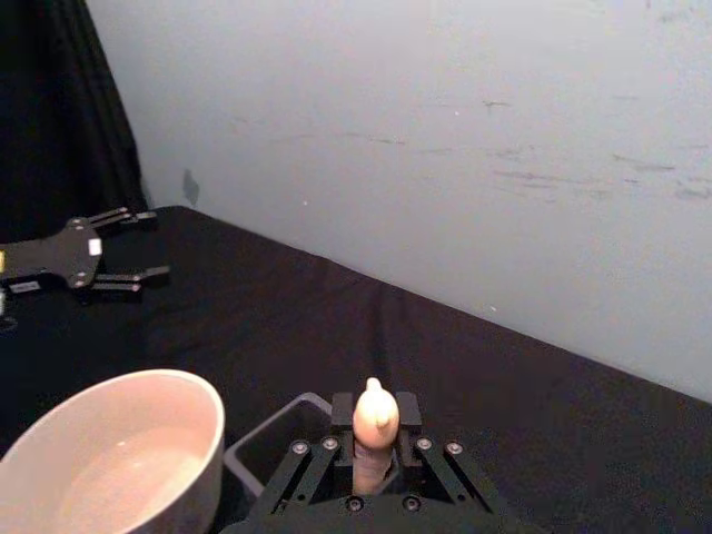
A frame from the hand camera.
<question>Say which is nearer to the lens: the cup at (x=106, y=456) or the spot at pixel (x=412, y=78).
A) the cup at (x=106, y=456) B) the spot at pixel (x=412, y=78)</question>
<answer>A) the cup at (x=106, y=456)</answer>
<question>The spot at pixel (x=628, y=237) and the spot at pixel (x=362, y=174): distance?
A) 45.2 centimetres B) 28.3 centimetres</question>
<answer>B) 28.3 centimetres</answer>
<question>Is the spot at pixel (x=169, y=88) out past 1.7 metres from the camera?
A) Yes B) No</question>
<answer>B) No</answer>
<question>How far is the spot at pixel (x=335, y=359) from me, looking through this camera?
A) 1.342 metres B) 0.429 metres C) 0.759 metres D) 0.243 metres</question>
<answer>B) 0.429 metres</answer>
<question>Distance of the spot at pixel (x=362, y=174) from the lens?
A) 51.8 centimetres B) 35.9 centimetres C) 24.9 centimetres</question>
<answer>A) 51.8 centimetres</answer>
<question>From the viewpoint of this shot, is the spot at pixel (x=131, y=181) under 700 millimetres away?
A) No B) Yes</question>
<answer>A) No</answer>
